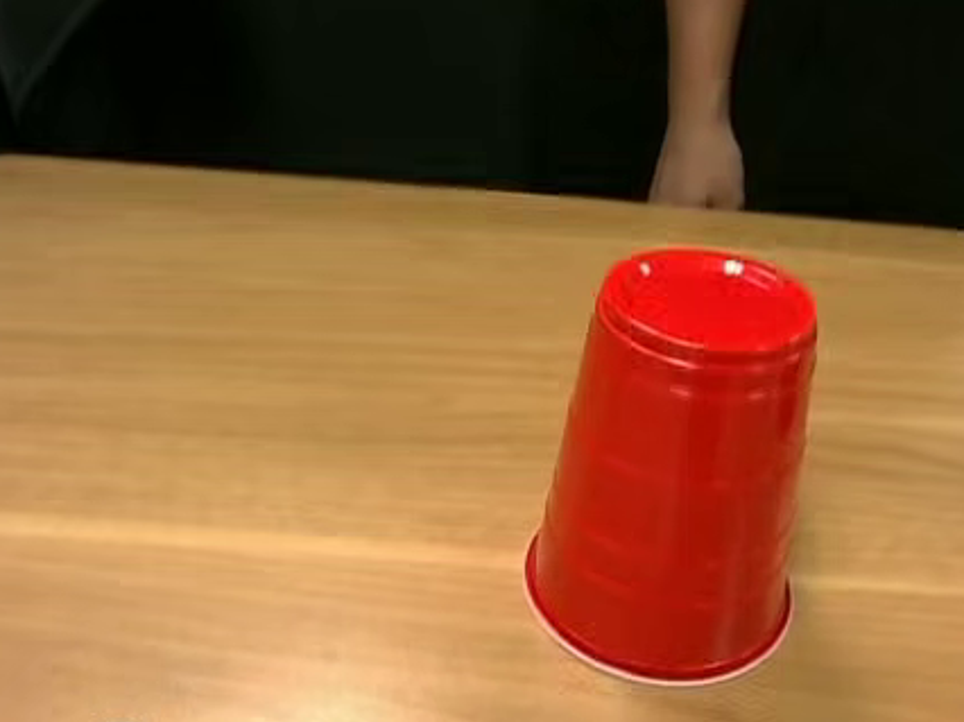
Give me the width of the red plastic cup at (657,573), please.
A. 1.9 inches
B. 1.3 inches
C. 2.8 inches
C
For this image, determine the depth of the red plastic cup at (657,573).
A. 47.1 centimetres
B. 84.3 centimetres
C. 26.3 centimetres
C
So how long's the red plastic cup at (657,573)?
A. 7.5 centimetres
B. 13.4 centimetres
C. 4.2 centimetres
B
